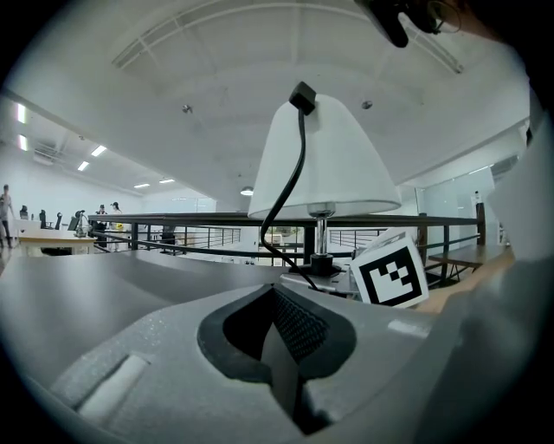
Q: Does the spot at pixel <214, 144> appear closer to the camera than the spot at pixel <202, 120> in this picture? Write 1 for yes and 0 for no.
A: 0
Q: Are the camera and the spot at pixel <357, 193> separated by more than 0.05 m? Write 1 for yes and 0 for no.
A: 1
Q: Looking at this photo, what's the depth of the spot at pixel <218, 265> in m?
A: approximately 0.57 m
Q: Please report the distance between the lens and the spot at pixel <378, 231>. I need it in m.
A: approximately 3.62 m
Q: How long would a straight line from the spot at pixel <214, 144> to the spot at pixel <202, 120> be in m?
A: approximately 0.92 m
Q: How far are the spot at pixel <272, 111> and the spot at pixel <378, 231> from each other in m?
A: approximately 4.57 m
